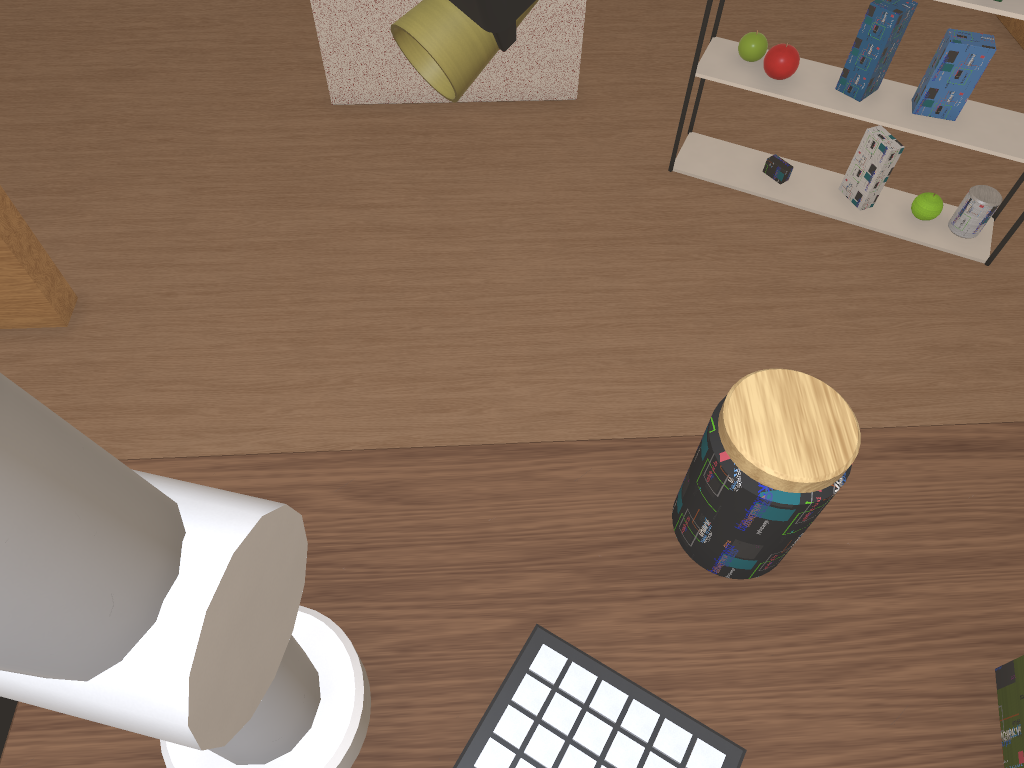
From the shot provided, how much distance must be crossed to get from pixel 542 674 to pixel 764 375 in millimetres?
205

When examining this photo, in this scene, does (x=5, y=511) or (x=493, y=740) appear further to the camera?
(x=493, y=740)

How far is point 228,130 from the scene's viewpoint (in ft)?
6.655

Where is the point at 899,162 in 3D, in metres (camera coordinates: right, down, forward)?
(1.041, -0.595, 1.993)

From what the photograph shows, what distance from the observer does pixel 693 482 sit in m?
0.429

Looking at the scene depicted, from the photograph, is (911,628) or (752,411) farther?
(911,628)

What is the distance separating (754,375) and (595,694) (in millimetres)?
194

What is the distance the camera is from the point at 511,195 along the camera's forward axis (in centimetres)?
189.3

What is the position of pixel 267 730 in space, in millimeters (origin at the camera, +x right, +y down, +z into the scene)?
(-110, 156, 334)

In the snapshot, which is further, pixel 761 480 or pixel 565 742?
pixel 565 742

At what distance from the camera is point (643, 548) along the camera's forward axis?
47.6 cm

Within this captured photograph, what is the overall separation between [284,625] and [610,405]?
4.211 feet

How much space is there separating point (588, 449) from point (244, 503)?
0.306 metres

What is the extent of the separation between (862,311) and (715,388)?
429mm

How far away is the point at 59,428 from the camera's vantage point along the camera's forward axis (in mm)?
174

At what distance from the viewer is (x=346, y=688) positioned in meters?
0.391

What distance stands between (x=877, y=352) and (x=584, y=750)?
57.61 inches

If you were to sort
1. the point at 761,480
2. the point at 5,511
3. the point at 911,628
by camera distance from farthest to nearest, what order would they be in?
the point at 911,628, the point at 761,480, the point at 5,511

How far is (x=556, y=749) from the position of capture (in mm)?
391

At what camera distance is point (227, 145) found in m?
1.991

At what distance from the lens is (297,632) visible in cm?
40.8

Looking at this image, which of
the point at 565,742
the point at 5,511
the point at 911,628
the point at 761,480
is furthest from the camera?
the point at 911,628

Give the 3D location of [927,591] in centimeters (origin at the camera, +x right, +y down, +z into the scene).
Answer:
(25.9, 12.9, 46.3)
